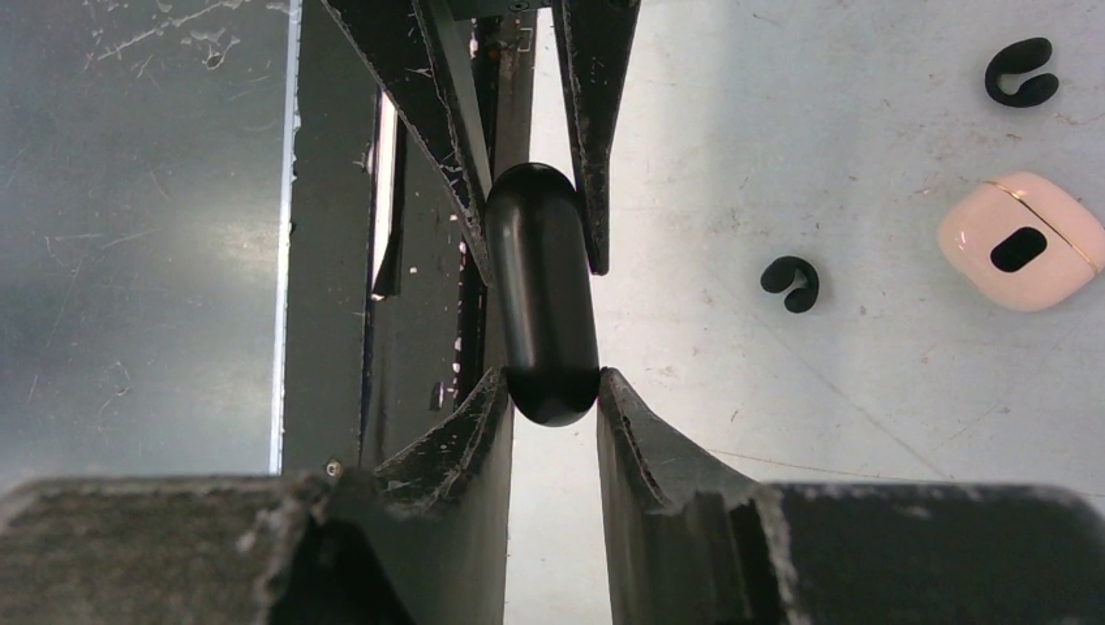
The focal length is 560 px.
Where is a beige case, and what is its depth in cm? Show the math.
Location: (1018, 208)
Edge pixels: (974, 192), (1073, 290)
Size in pixels = sqrt((1073 - 974)^2 + (290 - 192)^2) = 139 px
True size: about 5.1 cm
Distance from the camera = focal length * true size / size in pixels = 560 * 5.1 / 139 = 20.5 cm
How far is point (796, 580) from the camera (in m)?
0.033
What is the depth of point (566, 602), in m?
0.299
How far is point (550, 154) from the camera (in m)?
0.298
